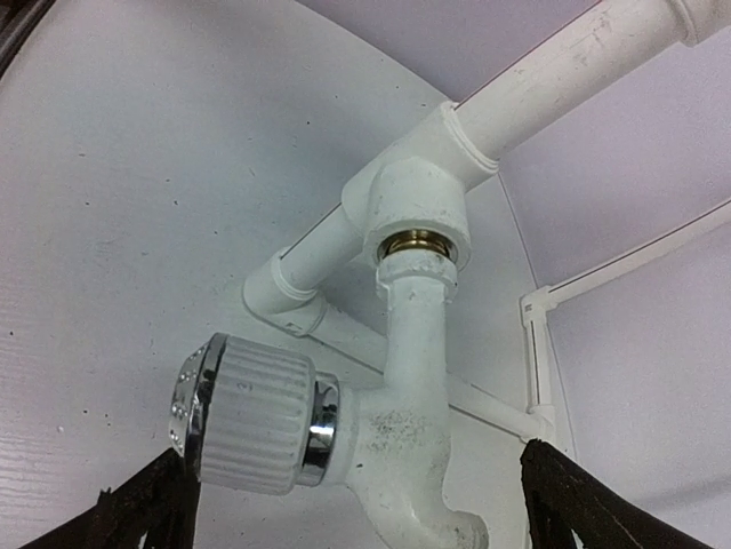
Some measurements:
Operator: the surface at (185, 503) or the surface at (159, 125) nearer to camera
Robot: The surface at (185, 503)
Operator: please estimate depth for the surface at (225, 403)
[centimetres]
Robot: 7.5 cm
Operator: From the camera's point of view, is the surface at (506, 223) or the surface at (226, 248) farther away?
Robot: The surface at (506, 223)
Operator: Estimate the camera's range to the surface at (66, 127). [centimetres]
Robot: 20.2 cm
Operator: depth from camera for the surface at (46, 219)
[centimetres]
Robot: 17.8 cm
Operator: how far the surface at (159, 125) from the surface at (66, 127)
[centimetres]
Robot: 7.2 cm
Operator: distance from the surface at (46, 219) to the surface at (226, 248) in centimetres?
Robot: 12.2 cm
